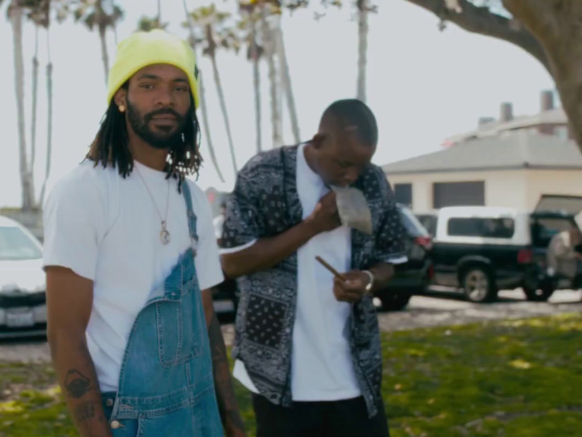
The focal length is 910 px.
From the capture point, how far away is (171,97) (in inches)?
106

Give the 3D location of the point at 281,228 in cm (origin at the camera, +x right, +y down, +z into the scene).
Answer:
(-4, 4, 344)

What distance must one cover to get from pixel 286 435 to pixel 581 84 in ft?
14.5

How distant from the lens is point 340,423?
3.37 metres

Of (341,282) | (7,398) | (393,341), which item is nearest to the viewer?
(341,282)

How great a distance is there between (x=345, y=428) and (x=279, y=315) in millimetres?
484

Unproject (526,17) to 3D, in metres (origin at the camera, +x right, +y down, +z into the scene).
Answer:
(1.69, -1.45, 6.71)

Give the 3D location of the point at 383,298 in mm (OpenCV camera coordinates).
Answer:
(1471, 1281, 14705)

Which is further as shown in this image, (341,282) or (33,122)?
(33,122)

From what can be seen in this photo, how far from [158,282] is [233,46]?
35.9 metres

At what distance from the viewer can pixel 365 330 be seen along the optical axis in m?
3.44

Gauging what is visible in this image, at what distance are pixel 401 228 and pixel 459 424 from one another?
279 centimetres

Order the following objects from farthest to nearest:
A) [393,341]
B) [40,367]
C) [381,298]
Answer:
[381,298], [393,341], [40,367]

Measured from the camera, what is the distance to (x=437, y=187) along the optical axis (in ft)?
124

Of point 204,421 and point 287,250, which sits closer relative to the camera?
point 204,421

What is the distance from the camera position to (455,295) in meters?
18.1

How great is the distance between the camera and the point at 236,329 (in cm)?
356

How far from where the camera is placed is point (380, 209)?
3590 mm

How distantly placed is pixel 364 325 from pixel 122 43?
140 centimetres

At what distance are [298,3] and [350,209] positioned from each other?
601cm

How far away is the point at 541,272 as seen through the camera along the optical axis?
16489 millimetres

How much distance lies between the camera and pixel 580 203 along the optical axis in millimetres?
18880

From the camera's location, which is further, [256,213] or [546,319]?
[546,319]
